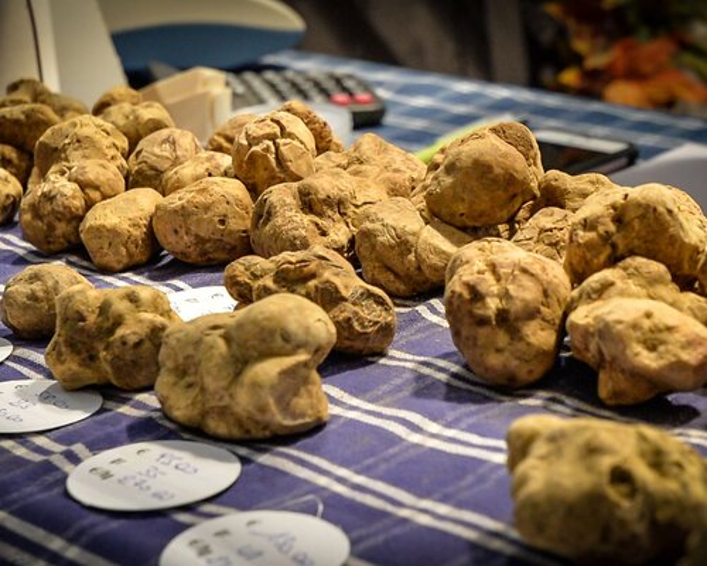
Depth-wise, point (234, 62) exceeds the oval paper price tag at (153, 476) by 624 millimetres.
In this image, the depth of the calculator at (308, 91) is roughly 1039 millimetres.
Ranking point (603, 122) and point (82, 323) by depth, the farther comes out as point (603, 122).
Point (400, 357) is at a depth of 610 millimetres.
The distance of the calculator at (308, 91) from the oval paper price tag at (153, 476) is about 530 millimetres.
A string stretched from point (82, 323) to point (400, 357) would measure 101 millimetres.
